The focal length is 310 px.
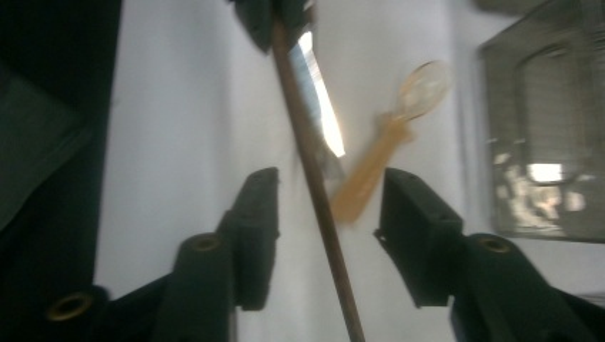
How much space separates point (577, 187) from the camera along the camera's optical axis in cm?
16.8

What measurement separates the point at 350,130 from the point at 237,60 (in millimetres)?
83

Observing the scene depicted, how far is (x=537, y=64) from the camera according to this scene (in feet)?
0.639

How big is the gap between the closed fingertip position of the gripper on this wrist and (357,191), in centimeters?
7.2

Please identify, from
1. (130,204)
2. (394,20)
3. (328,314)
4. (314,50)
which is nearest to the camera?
(130,204)

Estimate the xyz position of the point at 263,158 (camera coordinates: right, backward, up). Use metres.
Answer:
(-0.023, -0.184, 0.007)

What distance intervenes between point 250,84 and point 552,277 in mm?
259

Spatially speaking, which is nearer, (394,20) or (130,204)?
(130,204)

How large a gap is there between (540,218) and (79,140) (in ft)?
1.010

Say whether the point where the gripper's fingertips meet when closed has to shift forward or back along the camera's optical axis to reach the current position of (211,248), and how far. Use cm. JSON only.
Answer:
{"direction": "back", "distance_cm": 4.4}

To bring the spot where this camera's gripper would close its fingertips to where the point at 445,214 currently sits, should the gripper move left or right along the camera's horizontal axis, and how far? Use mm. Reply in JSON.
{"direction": "right", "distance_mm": 25}

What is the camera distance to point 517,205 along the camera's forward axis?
0.203 m

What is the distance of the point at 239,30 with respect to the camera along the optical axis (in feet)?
0.627

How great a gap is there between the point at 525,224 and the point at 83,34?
33.9cm

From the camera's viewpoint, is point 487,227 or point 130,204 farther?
point 487,227

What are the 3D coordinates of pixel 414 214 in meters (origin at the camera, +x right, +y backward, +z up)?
(0.028, -0.078, -0.011)

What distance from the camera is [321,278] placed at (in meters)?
0.184

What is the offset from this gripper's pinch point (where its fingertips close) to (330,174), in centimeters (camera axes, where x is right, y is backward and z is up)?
(0.9, -8.2, 0.4)

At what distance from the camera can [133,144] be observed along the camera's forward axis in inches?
6.53

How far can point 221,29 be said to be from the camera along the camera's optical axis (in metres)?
0.188

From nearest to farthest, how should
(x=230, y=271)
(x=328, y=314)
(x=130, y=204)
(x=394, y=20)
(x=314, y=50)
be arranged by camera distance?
(x=230, y=271) → (x=130, y=204) → (x=328, y=314) → (x=314, y=50) → (x=394, y=20)

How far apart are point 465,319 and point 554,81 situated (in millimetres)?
188

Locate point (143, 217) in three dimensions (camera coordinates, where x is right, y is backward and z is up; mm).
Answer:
(-83, -162, -24)

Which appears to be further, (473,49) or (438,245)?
(473,49)

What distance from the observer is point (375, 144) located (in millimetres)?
200

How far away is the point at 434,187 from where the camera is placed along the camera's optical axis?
214 mm

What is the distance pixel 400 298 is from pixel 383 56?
0.535ft
